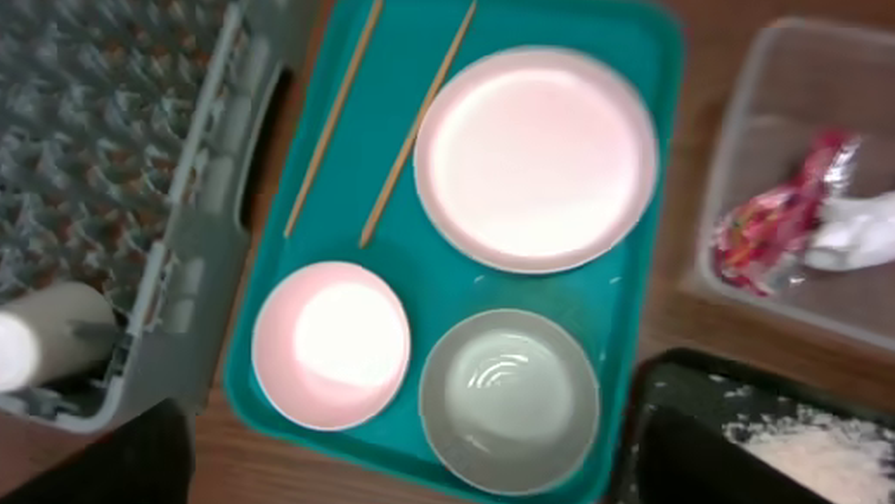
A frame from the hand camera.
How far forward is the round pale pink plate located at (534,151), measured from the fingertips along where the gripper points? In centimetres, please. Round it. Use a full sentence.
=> The forward offset of the round pale pink plate located at (534,151) from the gripper's fingertips along the approach axis is 37 centimetres.
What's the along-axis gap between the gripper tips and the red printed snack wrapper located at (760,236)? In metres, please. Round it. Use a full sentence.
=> The red printed snack wrapper located at (760,236) lies ahead of the gripper tips, along the gripper axis, by 0.30 metres.
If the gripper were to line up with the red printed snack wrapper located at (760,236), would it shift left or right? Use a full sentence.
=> With respect to the fingers, the red printed snack wrapper located at (760,236) is located on the right.
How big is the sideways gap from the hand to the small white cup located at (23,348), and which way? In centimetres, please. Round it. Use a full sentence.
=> With respect to the gripper tips, the lateral displacement of the small white cup located at (23,348) is 27 centimetres left.
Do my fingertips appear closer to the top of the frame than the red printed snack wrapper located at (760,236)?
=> No.
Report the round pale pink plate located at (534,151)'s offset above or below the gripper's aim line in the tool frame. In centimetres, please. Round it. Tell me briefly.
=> The gripper should go 6 centimetres down.
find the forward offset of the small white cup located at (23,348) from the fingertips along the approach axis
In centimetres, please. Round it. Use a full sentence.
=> Only counting the approach direction, the small white cup located at (23,348) is forward of the fingertip plane by 24 centimetres.
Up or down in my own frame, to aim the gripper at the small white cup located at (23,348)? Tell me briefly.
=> It's down.
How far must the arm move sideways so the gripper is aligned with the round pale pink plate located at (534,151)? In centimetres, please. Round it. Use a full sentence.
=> Taken left-right from the claw, the round pale pink plate located at (534,151) is located 10 centimetres right.
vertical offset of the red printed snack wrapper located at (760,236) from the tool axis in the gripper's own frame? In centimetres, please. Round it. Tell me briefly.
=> Move the gripper 10 centimetres down.
